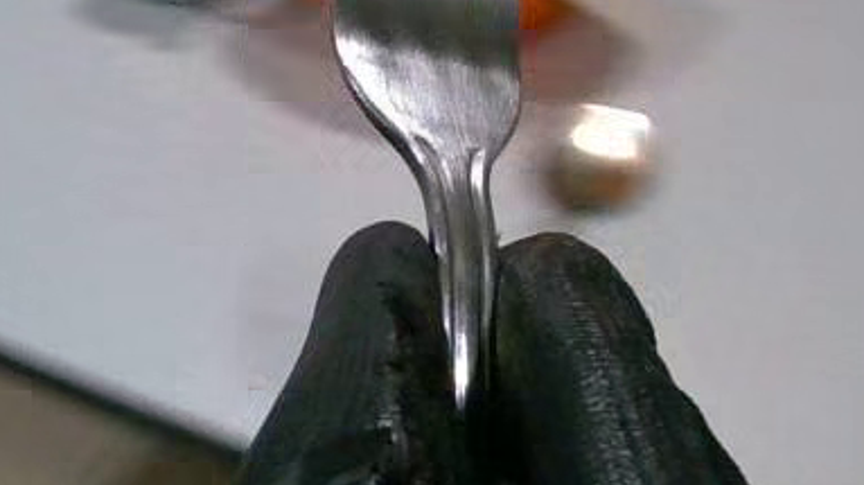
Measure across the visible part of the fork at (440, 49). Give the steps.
True size ≈ 2.4 cm
Edge pixels: (335, 37), (517, 59)
Size in the image = √((517 - 335)² + (59 - 37)²) = 183 px
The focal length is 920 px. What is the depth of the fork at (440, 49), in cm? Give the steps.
Depth = focal length × true size / size in the image = 920 × 2.4 / 183 = 12.1 cm
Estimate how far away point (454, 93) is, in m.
0.116
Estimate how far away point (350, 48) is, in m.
0.116
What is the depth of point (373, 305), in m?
0.077
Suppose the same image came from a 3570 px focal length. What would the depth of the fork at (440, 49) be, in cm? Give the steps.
Depth = focal length × true size / size in the image = 3570 × 2.4 / 183 = 46.8 cm
